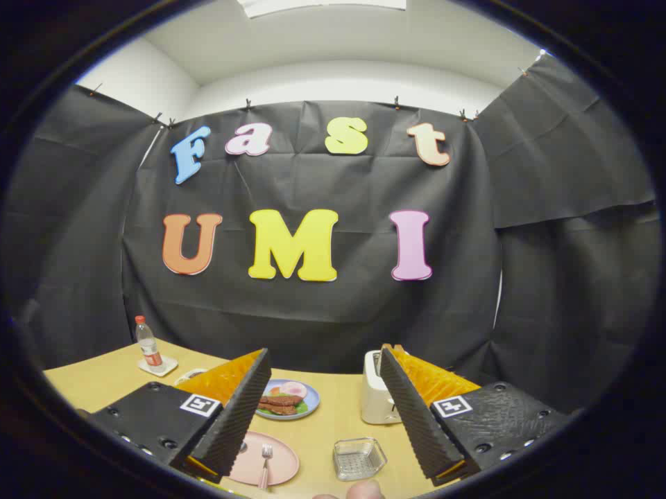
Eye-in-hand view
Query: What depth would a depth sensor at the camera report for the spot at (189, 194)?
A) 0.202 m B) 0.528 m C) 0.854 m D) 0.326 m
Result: C)
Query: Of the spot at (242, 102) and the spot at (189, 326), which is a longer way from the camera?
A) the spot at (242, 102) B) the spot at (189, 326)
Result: A)
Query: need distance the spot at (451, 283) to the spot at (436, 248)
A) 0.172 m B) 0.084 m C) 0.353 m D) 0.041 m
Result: A)
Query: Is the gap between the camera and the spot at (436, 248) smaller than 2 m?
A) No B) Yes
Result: B)
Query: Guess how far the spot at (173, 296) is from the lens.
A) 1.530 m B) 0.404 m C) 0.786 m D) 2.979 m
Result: C)
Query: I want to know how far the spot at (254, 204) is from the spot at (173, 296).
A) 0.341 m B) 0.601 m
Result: B)
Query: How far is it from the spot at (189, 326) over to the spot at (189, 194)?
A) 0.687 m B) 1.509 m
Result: A)
